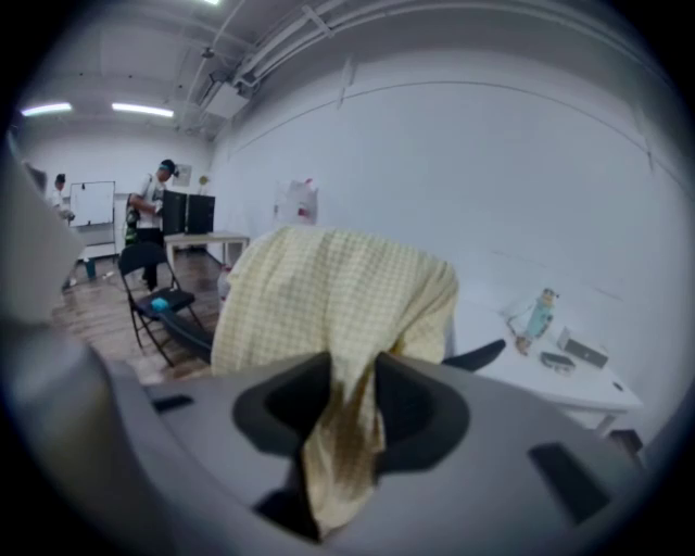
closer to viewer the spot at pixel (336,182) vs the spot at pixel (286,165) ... The spot at pixel (336,182)
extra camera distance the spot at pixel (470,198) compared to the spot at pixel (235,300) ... 597 millimetres
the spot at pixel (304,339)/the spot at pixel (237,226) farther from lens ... The spot at pixel (237,226)
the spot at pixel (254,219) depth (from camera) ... 1808 millimetres
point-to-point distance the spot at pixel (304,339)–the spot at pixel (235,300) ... 69 millimetres
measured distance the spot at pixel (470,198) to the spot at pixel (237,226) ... 2780 millimetres
